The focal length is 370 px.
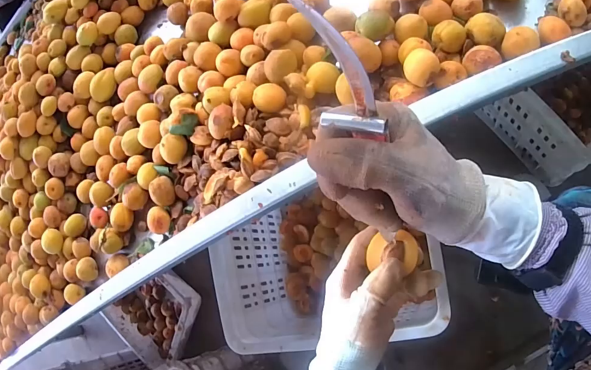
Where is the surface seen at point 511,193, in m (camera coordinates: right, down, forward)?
(0.137, 0.002, 0.208)

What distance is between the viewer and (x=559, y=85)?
1.914 feet

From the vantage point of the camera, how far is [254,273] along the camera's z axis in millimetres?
687

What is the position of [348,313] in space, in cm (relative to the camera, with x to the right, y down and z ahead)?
(4.0, 9.9, 27.3)

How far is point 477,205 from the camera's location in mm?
201

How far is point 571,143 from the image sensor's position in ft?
1.363

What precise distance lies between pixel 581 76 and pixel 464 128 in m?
0.295

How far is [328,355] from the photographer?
27.3 cm

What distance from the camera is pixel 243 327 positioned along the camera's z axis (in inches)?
23.22

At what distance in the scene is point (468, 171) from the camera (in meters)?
0.212

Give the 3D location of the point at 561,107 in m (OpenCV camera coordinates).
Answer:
(0.502, -0.170, 0.570)

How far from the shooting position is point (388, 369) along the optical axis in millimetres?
682

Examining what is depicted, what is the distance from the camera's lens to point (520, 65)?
288 mm
